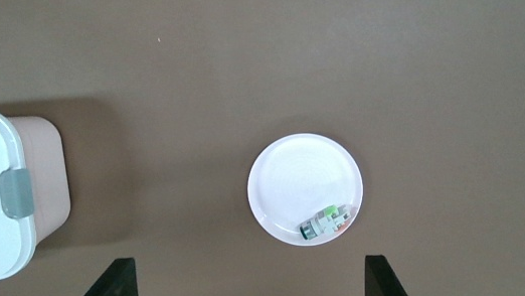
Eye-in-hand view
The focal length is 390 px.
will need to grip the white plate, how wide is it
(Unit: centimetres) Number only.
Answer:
18
